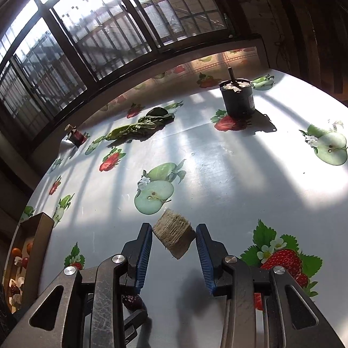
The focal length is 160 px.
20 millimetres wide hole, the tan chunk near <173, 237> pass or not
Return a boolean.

false

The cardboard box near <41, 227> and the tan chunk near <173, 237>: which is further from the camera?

The farther one is the cardboard box.

